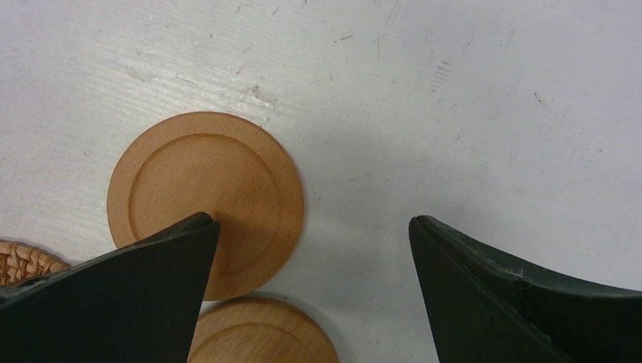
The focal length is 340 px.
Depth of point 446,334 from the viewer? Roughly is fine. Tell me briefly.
Measured from the camera, point 446,334 is 11 centimetres away.
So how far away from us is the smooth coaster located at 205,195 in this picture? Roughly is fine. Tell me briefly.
The estimated depth of the smooth coaster located at 205,195 from the camera is 16 centimetres.
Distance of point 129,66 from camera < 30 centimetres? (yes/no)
yes
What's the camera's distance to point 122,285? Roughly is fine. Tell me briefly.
Point 122,285 appears at a camera distance of 8 centimetres.
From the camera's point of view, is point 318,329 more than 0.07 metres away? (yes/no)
yes
